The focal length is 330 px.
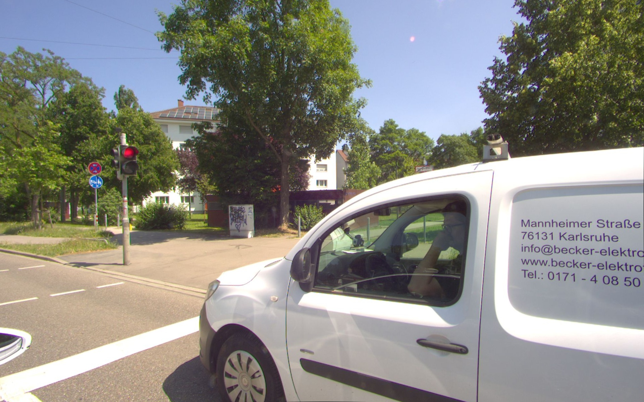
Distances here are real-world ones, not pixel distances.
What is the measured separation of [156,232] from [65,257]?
7672mm

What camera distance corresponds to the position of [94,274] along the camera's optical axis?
7649mm

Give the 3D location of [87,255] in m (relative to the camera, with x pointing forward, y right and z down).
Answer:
(10.05, -7.18, 1.42)

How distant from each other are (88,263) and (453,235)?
10205 millimetres

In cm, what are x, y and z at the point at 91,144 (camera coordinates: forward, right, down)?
(3170, -2220, -576)

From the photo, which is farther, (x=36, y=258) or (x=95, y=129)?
(x=95, y=129)

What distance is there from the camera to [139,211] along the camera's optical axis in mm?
19871

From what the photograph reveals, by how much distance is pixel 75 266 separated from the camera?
344 inches

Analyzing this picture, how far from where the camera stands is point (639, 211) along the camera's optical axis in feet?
4.25

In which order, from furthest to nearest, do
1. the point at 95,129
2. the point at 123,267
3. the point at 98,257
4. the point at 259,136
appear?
1. the point at 95,129
2. the point at 259,136
3. the point at 98,257
4. the point at 123,267

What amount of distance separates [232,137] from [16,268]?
1026 cm

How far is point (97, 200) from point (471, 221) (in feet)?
118

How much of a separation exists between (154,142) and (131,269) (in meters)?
24.7

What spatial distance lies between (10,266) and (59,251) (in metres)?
1.73

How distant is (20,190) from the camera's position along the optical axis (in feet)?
110

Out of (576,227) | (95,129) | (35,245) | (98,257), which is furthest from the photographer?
(95,129)

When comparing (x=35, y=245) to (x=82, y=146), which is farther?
(x=82, y=146)

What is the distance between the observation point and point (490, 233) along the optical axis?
1.51m

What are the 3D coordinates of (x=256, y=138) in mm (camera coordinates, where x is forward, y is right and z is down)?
(15497, -3084, -3120)

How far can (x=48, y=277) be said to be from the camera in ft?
23.9

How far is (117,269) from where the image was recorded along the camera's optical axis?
8.18m

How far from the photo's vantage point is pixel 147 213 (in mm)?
19374

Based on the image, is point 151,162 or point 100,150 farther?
point 100,150
